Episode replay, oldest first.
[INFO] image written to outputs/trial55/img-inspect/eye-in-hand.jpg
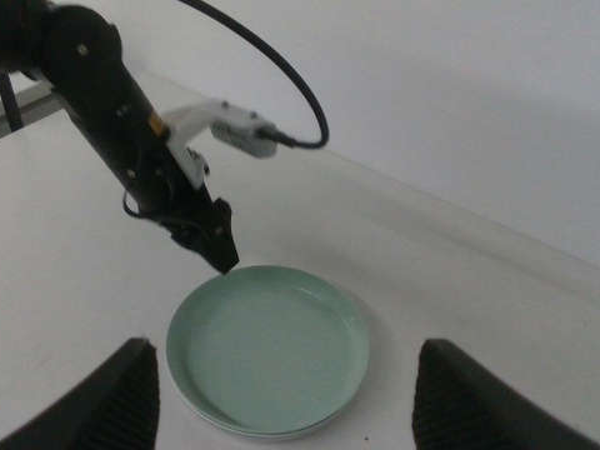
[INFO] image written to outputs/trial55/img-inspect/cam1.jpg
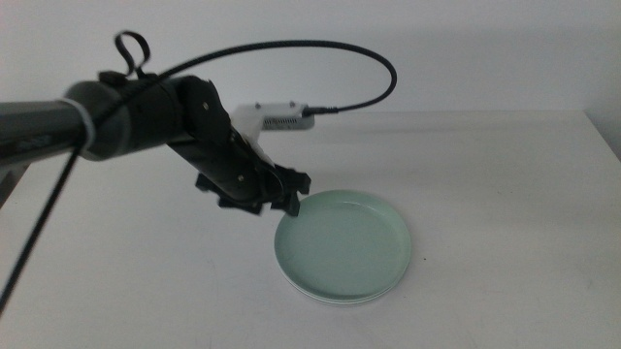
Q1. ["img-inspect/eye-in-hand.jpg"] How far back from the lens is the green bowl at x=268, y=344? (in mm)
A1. 542 millimetres

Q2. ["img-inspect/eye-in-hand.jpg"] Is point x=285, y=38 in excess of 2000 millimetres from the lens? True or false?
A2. False

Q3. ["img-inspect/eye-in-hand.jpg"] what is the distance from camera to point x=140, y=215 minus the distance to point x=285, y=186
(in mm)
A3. -280 millimetres

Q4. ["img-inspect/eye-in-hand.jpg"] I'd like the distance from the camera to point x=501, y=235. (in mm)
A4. 680 millimetres

